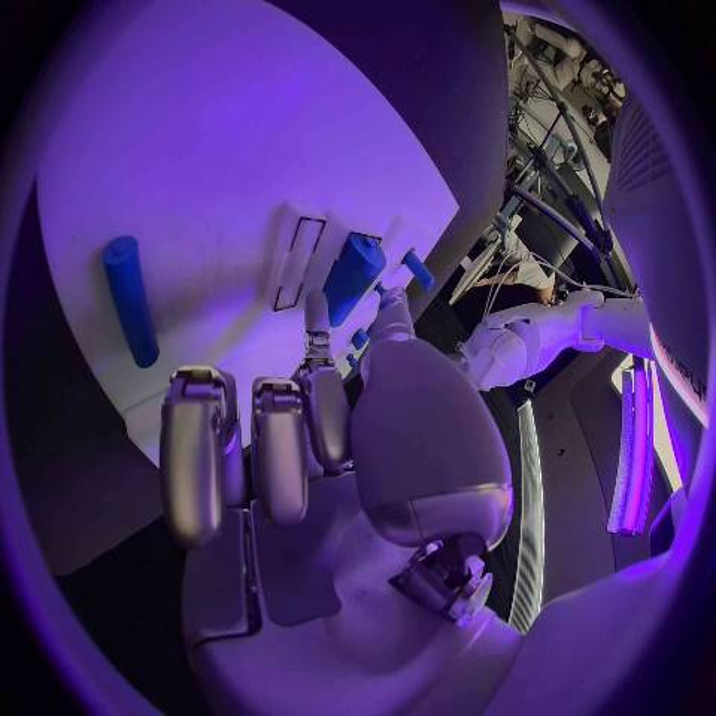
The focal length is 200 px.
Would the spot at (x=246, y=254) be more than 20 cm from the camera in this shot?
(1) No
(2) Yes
(1) No
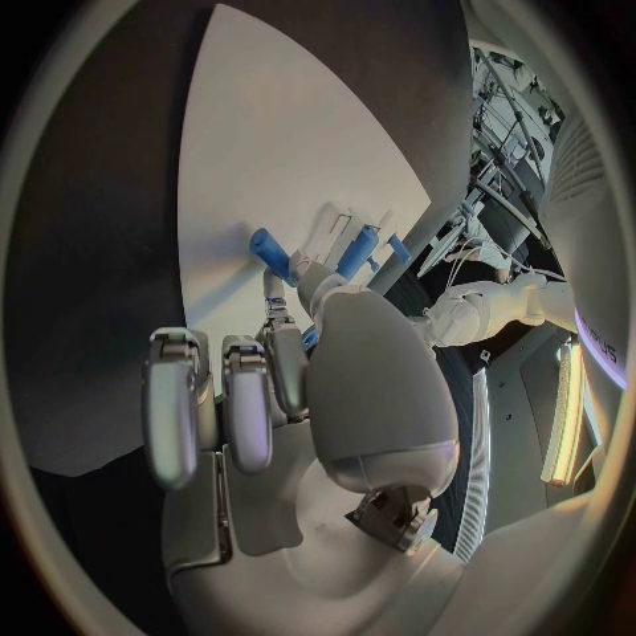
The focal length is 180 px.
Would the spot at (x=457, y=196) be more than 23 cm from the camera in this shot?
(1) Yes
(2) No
(1) Yes
